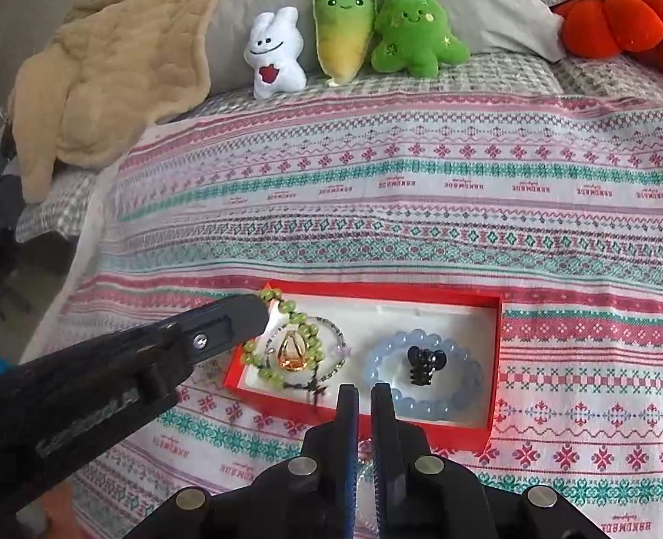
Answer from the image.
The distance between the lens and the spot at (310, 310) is 277 mm.
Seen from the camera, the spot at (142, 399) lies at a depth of 80 mm.
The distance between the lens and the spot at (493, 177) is 349 mm.
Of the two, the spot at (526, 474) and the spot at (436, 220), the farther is the spot at (436, 220).
